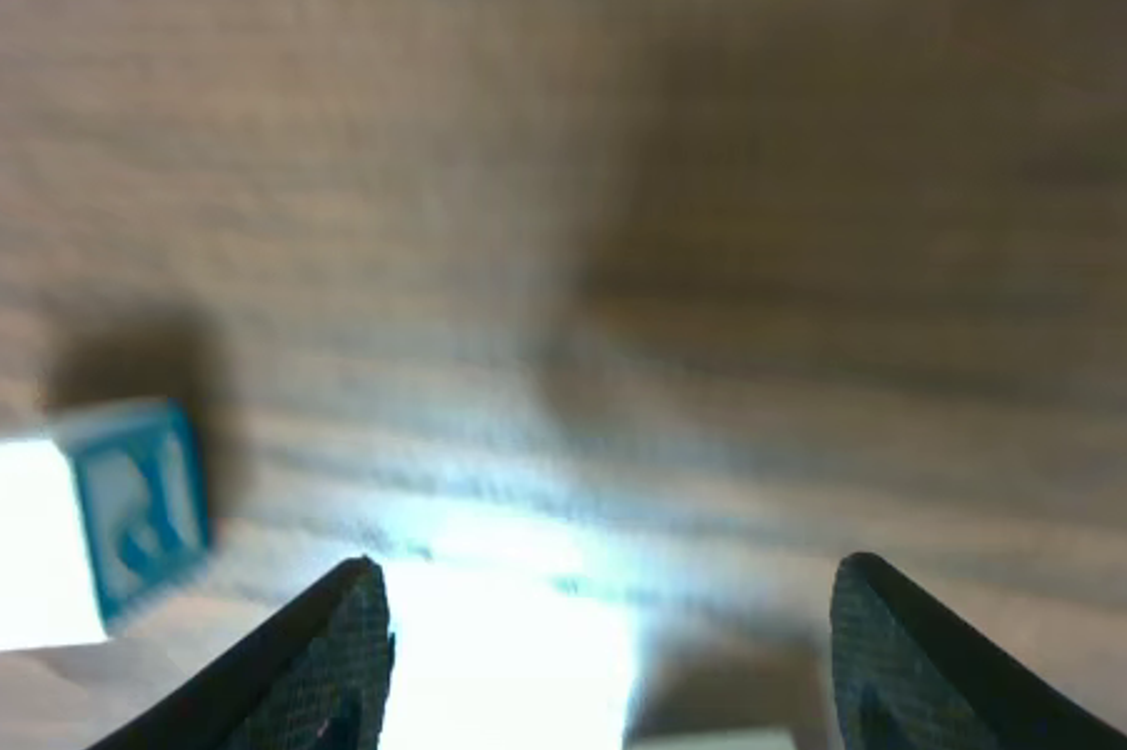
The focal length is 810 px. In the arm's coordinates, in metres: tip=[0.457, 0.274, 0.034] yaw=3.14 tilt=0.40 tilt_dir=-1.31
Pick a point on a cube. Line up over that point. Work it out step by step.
Cube: pixel (43, 523)
Going straight down, the gripper lands at: (628, 519)
Offset right in the picture ~ -0.082 m
Offset up in the picture ~ 0.005 m
Picture right, in the arm's axes = (cos(yaw), sin(yaw)) = (cos(3.14), sin(3.14)) = (-1.000, 0.002)
Picture up, in the arm's axes = (-sin(yaw), cos(yaw)) = (-0.002, -1.000)
Move = offset right * picture right + offset up * picture up = -0.082 * (-1.000, 0.002) + 0.005 * (-0.002, -1.000) = (0.082, -0.005) m
New position = tip + move = (0.457, 0.274) + (0.082, -0.005) = (0.539, 0.269) m
Length of the move = sqrt(0.082**2 + (-0.005)**2) = 0.082 m
Lined up to begin with (within 0.02 m)? 0.082 >= 0.02, so no
